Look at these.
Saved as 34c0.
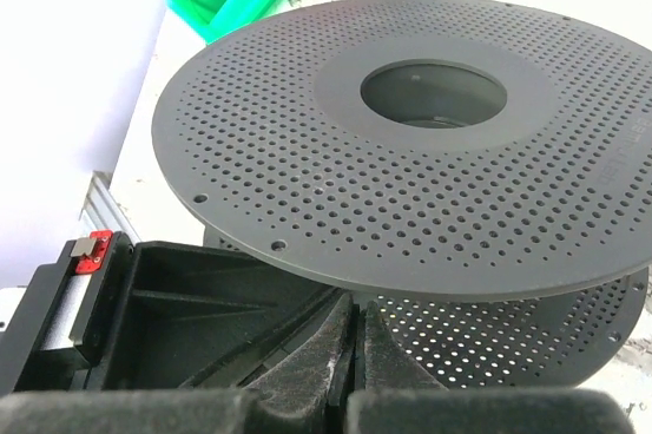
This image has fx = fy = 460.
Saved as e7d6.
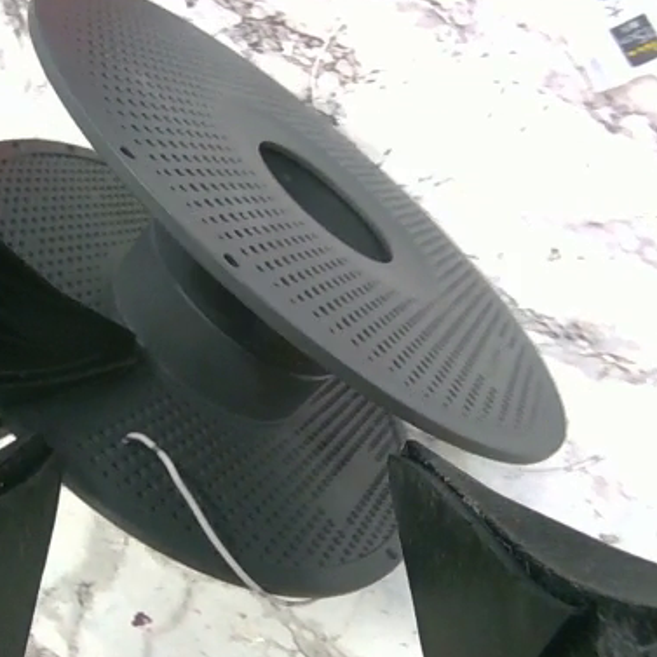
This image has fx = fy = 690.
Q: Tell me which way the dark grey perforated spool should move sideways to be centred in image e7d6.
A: right
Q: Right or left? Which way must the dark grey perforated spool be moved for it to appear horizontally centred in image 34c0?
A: left
